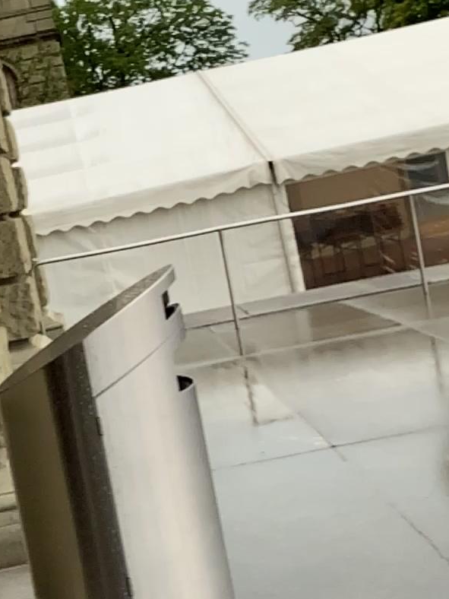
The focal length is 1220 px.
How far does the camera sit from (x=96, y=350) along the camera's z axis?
111 inches

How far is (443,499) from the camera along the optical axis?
502cm

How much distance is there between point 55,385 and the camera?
2829 millimetres

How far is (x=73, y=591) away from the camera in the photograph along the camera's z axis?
296cm

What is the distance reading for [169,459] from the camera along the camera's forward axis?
2.93 metres

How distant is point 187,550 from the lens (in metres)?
2.97

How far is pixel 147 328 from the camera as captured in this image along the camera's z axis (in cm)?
291
